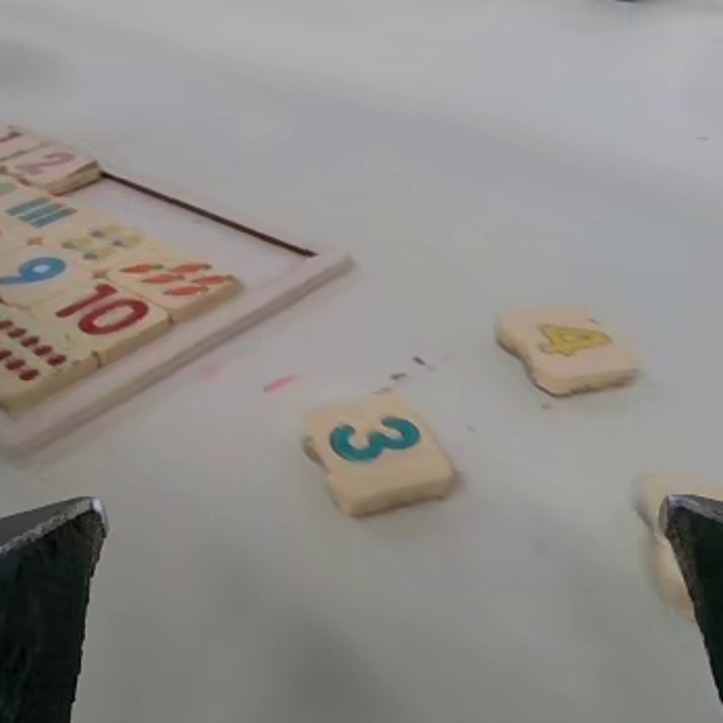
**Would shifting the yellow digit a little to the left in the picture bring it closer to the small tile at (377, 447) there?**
yes

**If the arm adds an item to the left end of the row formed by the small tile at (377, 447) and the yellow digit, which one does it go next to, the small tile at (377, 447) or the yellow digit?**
the small tile

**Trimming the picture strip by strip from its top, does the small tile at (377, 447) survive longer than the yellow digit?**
yes

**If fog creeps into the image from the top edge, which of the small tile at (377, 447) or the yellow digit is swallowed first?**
the yellow digit

